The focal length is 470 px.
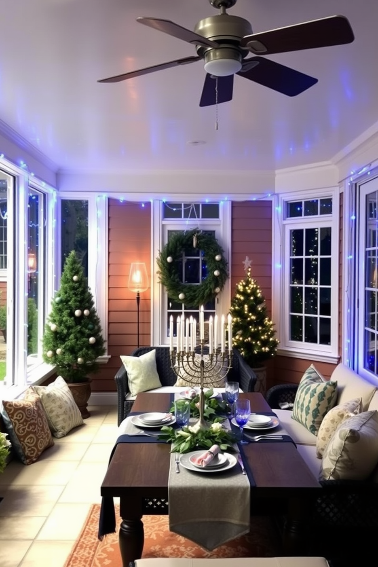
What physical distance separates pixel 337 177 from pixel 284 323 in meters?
1.80

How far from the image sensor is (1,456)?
326cm

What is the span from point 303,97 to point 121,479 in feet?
8.83

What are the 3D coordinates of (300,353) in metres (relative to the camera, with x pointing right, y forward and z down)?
(1.30, 5.54, 0.82)

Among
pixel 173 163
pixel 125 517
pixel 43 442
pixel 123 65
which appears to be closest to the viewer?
pixel 125 517

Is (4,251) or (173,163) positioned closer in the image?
(4,251)

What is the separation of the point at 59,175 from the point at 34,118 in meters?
1.98

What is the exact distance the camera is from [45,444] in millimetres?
4170

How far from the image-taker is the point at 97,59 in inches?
108

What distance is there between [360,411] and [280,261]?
2.85 metres

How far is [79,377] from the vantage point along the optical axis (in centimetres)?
530

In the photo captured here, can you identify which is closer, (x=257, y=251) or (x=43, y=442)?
(x=43, y=442)

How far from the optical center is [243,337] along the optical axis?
535cm

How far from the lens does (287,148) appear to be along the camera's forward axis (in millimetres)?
4677

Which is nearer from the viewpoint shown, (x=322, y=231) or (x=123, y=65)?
(x=123, y=65)

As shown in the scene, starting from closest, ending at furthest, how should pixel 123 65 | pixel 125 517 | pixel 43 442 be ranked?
pixel 125 517, pixel 123 65, pixel 43 442

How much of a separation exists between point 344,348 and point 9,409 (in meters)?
3.31

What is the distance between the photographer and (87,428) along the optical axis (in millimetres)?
4905

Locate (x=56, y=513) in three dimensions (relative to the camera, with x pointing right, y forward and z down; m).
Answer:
(-0.90, 3.20, 1.55)

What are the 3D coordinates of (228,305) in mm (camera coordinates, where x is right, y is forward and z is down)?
(482, 5814, 276)

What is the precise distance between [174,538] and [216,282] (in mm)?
3233

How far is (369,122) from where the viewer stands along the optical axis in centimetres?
385

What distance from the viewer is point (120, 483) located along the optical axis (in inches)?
86.4
